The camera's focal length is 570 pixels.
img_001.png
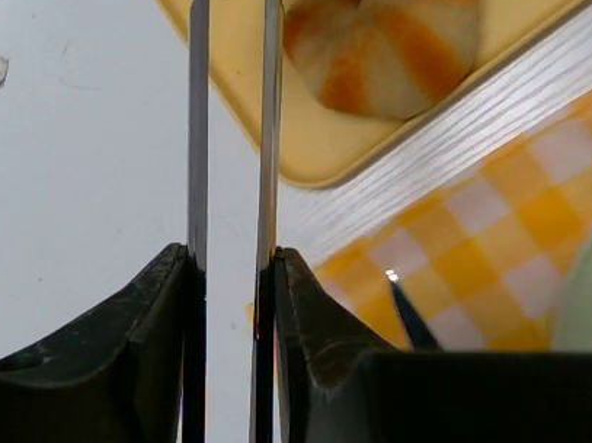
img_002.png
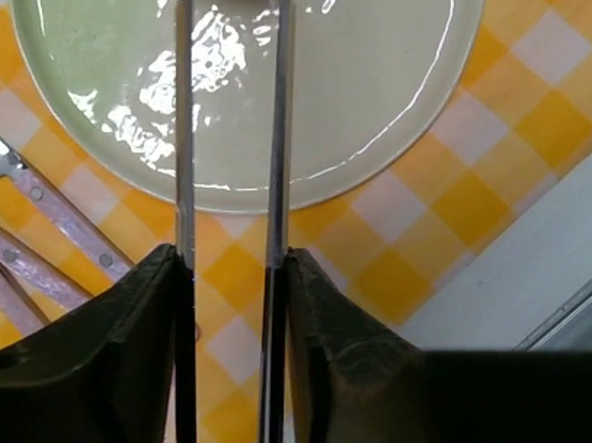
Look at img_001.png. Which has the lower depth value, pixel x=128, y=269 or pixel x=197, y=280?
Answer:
Pixel x=197, y=280 sits closer.
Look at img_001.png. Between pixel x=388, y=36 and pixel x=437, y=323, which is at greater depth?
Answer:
That's pixel x=437, y=323.
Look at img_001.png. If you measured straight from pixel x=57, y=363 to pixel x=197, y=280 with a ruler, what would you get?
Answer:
Somewhere around 65 mm.
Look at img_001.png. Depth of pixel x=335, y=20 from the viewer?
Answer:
Approximately 305 mm.
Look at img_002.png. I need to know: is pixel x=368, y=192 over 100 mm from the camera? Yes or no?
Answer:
Yes.
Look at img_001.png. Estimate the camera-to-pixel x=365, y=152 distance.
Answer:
About 334 mm from the camera.
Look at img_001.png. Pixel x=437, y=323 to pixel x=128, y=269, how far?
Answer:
Close to 206 mm.
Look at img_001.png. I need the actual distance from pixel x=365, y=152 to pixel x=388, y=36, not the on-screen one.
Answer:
74 mm or so.
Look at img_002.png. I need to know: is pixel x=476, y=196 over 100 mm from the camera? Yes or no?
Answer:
Yes.
